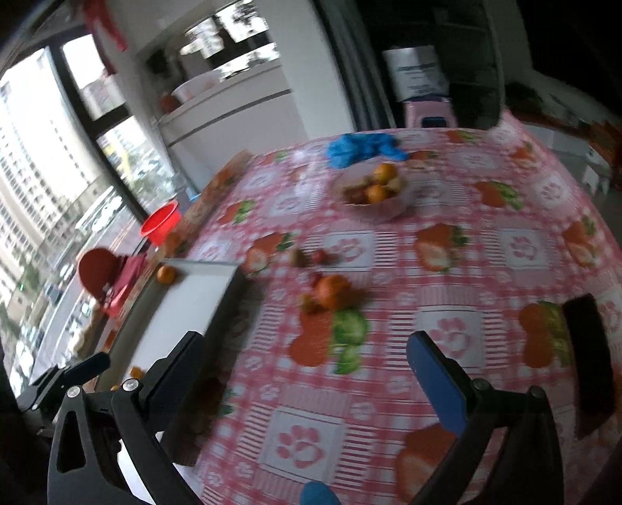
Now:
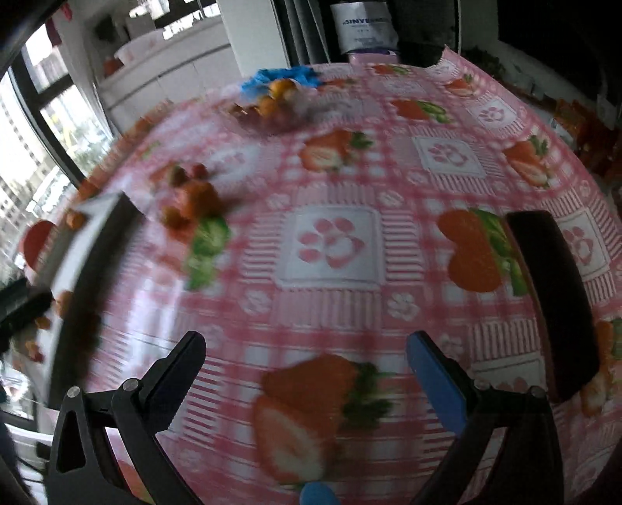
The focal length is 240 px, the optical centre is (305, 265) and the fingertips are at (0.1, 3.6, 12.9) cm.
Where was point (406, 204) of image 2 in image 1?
[497, 303]
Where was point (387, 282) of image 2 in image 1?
[486, 367]
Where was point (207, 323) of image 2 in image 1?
[358, 401]
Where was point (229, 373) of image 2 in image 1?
[378, 436]
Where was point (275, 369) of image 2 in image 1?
[415, 430]
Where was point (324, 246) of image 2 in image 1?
[447, 341]
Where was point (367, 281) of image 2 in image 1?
[474, 367]
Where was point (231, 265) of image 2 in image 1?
[375, 354]
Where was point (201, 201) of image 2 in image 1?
[342, 295]
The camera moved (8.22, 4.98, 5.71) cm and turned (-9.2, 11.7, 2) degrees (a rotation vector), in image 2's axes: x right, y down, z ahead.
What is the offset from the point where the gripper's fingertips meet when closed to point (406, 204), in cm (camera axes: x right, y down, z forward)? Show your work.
In image 1: (497, 303)
Lens distortion: too large to triangulate
Depth by eye ≈ 18.0 cm
Right of the camera ≈ 8.3 cm
Down from the camera ≈ -5.0 cm
Offset = (right, down, depth) − fingertips = (8.3, -5.0, 18.0) − (0.1, 3.6, 12.9) = (8.2, -8.6, 5.1) cm
Between the fingers? no
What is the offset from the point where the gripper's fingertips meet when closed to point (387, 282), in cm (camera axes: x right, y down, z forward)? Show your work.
In image 1: (486, 367)
Lens distortion: too large to triangulate
Depth by eye ≈ 15.1 cm
Right of the camera ≈ 5.4 cm
Down from the camera ≈ 1.1 cm
Offset = (right, down, depth) − fingertips = (5.4, 1.1, 15.1) − (0.1, 3.6, 12.9) = (5.3, -2.5, 2.2) cm
Between the fingers? no
